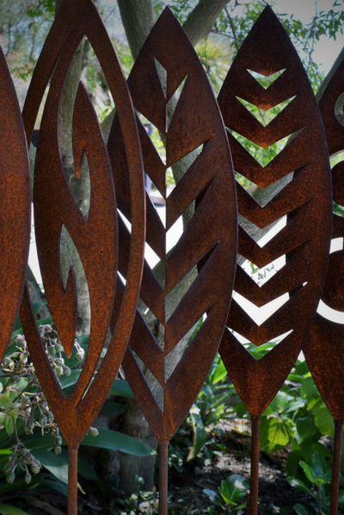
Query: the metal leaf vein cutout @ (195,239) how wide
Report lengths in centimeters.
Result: It measures about 14.0 centimeters.
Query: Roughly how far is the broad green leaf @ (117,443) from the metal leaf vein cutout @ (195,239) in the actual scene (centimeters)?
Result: Close to 74.7 centimeters.
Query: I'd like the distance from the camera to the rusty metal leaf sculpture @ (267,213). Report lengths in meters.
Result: That's 1.017 meters.
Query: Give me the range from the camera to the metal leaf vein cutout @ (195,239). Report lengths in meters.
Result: 0.984 meters or so.
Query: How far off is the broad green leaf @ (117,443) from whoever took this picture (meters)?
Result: Around 1.602 meters.
